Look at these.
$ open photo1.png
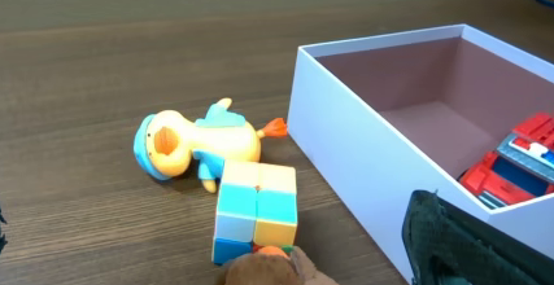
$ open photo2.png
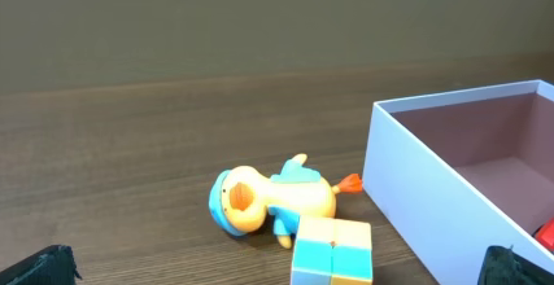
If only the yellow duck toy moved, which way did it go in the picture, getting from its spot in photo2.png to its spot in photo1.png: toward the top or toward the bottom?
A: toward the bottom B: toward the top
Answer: B
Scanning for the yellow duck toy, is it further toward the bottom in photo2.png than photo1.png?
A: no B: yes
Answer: B
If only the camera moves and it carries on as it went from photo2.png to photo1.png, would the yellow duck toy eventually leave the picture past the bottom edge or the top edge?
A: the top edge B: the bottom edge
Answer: A
